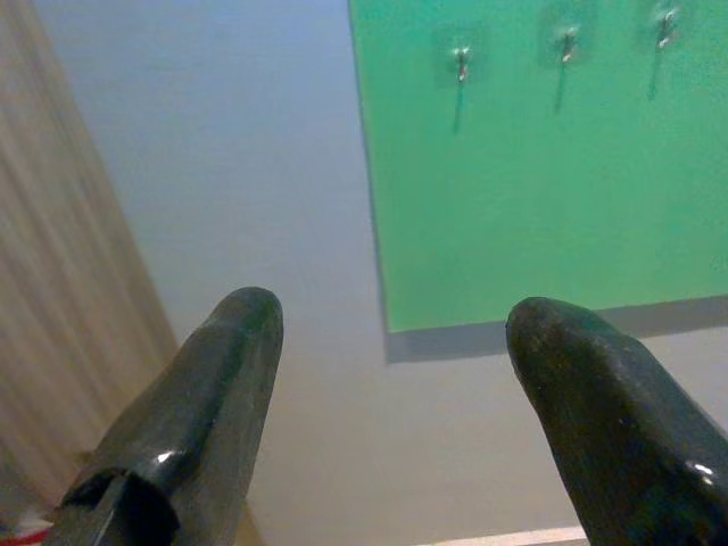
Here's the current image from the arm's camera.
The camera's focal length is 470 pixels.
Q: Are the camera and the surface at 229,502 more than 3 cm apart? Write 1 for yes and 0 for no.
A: 1
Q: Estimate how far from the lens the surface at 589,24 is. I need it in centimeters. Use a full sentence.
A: In this image, the depth of the surface at 589,24 is roughly 42.2 cm.
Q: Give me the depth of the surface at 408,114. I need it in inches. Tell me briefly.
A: The surface at 408,114 sits 18.0 in from the camera.
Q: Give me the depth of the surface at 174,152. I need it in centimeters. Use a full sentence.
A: Relative to the camera, the surface at 174,152 sits at a depth of 48.6 cm.
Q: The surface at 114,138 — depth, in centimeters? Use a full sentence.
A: The surface at 114,138 lies at roughly 47.8 cm from the camera.
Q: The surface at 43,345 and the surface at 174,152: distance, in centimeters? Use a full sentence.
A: A straight line from the surface at 43,345 to the surface at 174,152 would be 50.5 cm long.
